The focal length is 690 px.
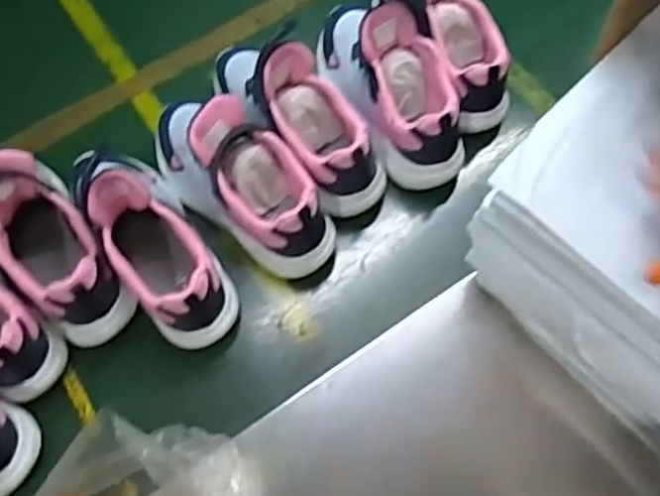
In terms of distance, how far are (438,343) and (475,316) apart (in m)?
0.042

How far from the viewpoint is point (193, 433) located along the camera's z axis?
0.525 m

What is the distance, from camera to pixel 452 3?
68.2 centimetres

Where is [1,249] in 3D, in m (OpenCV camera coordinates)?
(-0.280, 0.001, 0.585)

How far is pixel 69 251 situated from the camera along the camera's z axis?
2.111ft

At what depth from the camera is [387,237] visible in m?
0.679

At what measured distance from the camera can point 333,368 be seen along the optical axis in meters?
0.603

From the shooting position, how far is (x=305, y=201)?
59.5 centimetres

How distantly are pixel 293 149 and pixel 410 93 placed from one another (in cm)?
13.3

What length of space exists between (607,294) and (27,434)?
1.558ft

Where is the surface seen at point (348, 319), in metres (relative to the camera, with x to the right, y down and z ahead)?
(0.017, 0.067, 0.642)

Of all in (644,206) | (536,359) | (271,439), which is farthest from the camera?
(536,359)

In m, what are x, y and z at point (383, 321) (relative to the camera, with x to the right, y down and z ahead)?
(0.050, 0.069, 0.642)

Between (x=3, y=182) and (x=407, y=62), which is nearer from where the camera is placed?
(x=3, y=182)

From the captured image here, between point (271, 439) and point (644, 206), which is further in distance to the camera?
point (271, 439)

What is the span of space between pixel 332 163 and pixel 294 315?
14.7cm

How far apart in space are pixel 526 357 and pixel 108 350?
38.4cm

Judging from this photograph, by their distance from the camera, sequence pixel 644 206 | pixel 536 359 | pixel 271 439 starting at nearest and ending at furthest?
1. pixel 644 206
2. pixel 271 439
3. pixel 536 359

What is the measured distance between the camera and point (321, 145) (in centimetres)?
68.0

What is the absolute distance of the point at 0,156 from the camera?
590mm

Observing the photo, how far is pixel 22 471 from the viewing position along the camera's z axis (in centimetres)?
56.9

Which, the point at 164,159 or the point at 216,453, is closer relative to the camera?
the point at 216,453

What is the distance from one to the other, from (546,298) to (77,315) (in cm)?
39.2
